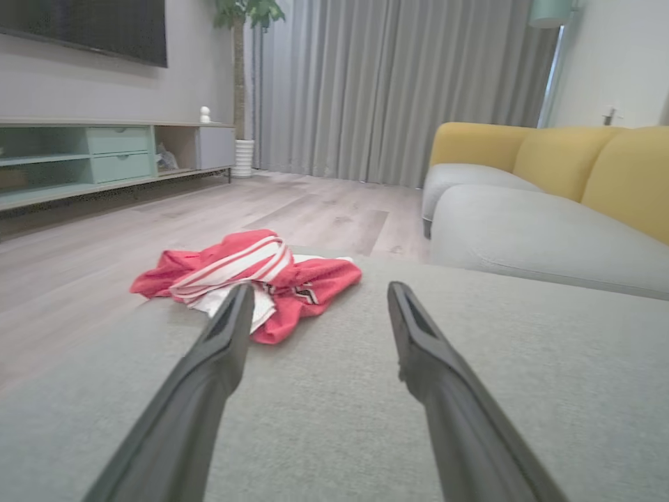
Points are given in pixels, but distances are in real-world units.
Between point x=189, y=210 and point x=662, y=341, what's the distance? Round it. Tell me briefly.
It comes to 2.2 metres.
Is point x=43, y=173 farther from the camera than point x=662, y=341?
yes
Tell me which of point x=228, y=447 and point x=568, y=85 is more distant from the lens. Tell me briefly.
My answer is point x=568, y=85.
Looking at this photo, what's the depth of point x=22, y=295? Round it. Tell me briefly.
It's roughly 1.0 metres from the lens.
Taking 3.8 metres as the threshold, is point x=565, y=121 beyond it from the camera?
no
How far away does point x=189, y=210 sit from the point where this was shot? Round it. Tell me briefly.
I'd say 2.1 metres.
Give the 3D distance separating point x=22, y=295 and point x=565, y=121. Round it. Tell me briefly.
Just about 3.4 metres.
